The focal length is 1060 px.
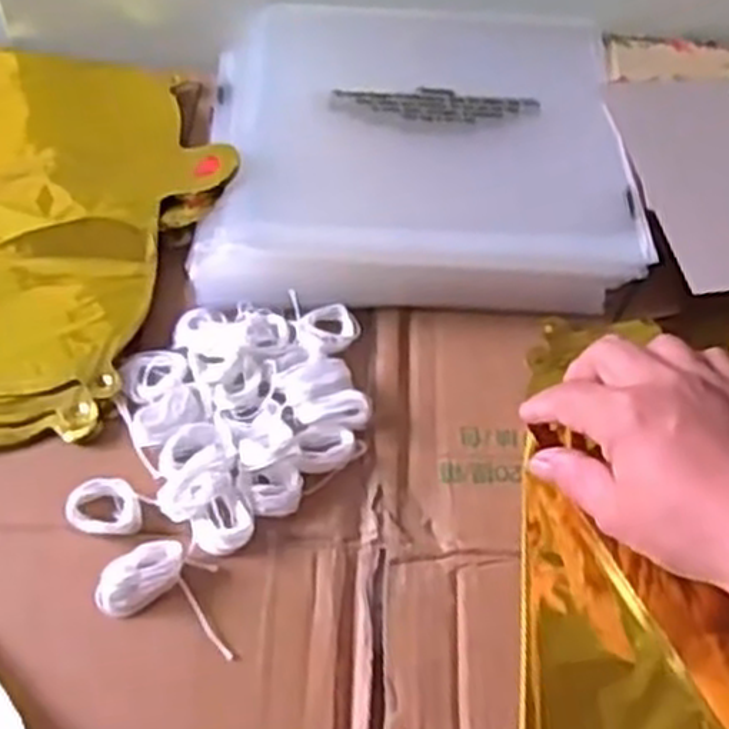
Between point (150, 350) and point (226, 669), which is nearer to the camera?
point (226, 669)

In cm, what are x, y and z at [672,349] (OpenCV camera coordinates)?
(13.4, -0.7, 45.0)

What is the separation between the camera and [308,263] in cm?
51.3

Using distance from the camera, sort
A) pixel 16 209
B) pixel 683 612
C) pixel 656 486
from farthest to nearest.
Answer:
pixel 16 209
pixel 683 612
pixel 656 486

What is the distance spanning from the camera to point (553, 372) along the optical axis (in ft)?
1.68

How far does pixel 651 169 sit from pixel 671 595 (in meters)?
0.24

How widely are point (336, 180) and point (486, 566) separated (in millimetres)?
217

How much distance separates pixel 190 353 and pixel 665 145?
285mm

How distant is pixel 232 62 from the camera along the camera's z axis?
0.63 meters

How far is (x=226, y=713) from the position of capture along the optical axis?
0.41 m

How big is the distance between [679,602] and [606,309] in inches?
6.10

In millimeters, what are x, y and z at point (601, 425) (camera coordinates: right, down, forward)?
(96, 25, 423)

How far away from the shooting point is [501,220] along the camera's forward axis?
1.760 ft

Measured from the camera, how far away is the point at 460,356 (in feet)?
1.70

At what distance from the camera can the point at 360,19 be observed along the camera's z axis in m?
0.65

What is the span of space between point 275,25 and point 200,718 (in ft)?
1.35

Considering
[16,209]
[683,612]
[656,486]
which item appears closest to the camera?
[656,486]

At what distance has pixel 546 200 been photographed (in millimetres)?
545

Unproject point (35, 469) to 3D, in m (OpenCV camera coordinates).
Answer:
(-0.142, 0.045, 0.473)

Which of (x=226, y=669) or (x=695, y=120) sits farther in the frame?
(x=695, y=120)

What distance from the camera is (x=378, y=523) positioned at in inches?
17.99

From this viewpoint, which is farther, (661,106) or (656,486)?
(661,106)

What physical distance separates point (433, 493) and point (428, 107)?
24.1cm
